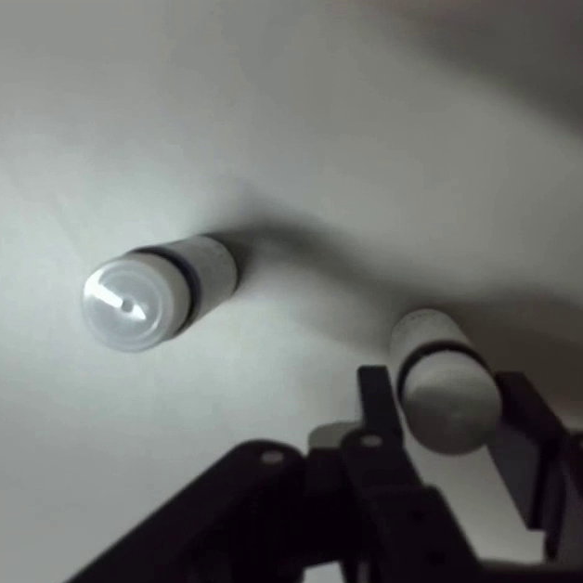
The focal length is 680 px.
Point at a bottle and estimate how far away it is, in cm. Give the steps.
Location: (158, 286)
Edges: (141, 248), (179, 333)
Apparent size = √((179 − 141)² + (333 − 248)²) = 93 px
Actual size ≈ 2.2 cm
Depth = focal length × actual size / apparent size = 680 × 2.2 / 93 = 16.1 cm
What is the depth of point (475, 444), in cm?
15.8
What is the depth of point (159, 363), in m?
0.234
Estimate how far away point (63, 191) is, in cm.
22.4
